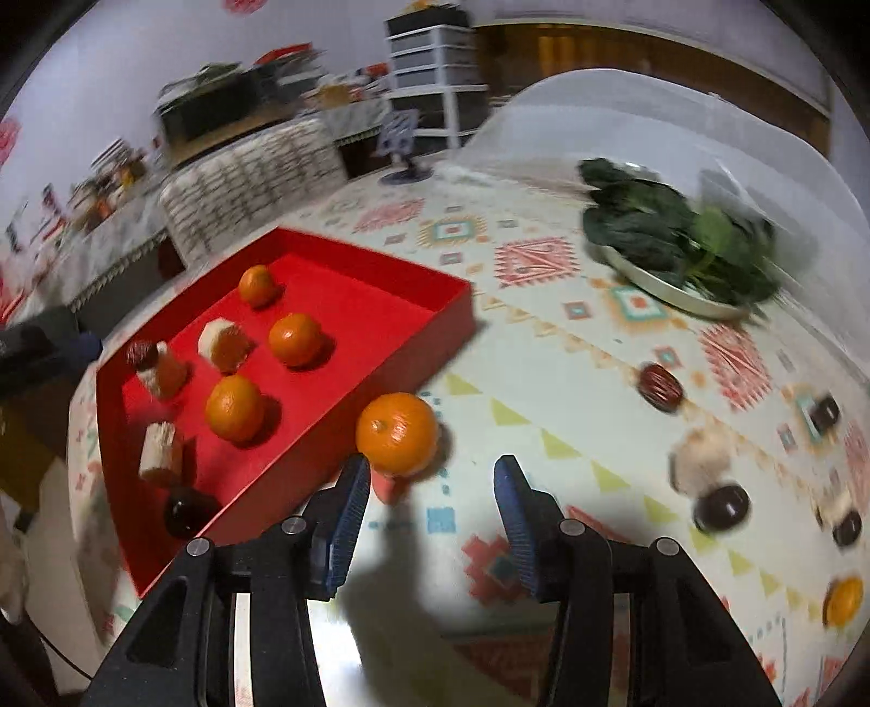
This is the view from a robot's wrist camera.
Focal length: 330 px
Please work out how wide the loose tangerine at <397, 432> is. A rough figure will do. about 4 centimetres
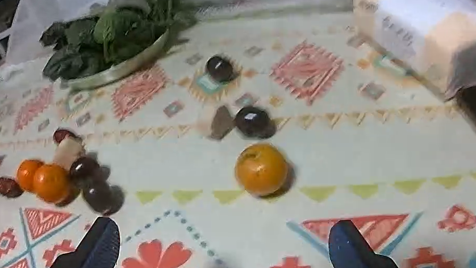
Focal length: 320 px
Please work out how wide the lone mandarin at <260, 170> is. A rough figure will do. about 3 centimetres
